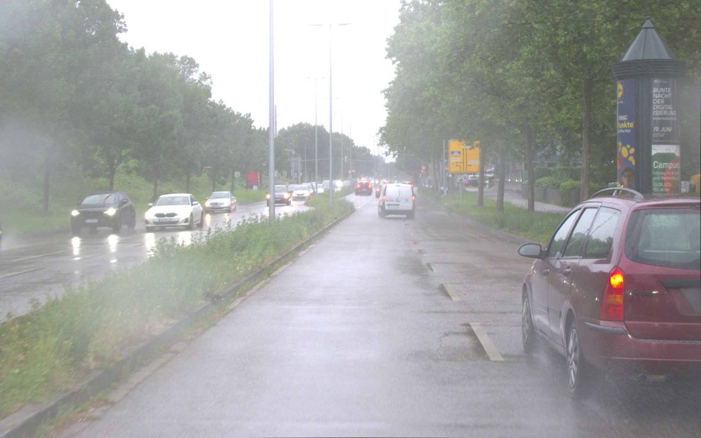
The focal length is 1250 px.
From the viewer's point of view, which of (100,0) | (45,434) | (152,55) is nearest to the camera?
(45,434)

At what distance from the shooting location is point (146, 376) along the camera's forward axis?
9.86 meters

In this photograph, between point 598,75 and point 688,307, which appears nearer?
point 688,307

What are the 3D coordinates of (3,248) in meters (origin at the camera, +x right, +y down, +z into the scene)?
(-9.42, 0.92, 34.18)

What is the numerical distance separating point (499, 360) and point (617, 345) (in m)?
3.26

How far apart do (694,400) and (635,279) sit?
81cm

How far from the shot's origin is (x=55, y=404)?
7880 mm

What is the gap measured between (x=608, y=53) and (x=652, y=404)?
2769 cm

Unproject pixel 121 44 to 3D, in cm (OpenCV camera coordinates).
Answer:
(-1127, -842, 6220)

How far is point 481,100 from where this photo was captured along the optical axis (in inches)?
2189

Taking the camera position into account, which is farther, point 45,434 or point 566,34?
point 566,34

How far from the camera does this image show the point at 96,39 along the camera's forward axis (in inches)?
2419

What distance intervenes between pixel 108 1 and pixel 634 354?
58382mm

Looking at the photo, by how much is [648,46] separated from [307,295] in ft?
48.2

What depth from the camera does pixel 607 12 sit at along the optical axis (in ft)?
115

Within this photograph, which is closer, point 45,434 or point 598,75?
point 45,434

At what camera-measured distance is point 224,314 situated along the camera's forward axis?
47.5ft

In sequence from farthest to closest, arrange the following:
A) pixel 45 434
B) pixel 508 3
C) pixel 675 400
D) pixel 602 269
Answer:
pixel 508 3
pixel 602 269
pixel 675 400
pixel 45 434

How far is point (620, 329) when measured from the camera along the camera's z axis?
308 inches

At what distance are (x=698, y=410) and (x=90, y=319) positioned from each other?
15.5 ft

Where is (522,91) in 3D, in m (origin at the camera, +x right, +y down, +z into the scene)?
(6.91, -4.88, 49.70)

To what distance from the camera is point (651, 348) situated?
7.58 m

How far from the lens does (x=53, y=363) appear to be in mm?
8196
